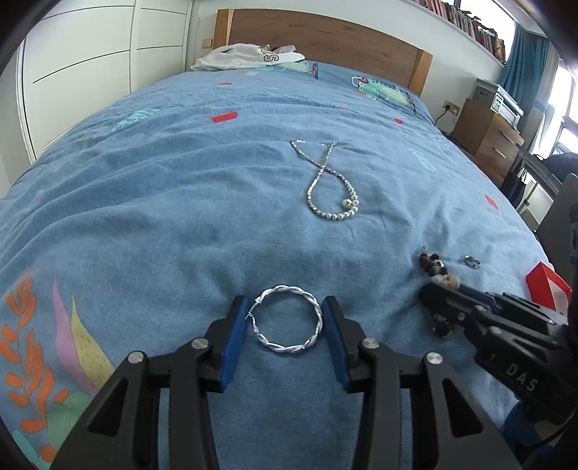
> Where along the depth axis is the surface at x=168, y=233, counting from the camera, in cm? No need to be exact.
Around 13 centimetres.
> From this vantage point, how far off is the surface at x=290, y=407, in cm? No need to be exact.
It's 8 centimetres away.
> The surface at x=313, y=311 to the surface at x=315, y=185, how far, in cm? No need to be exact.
I'd say 11 centimetres.
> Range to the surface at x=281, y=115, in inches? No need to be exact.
I'd estimate 12 inches.
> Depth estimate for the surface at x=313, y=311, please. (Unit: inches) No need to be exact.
Estimated at 5 inches.
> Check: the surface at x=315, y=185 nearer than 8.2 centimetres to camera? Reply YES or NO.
NO.
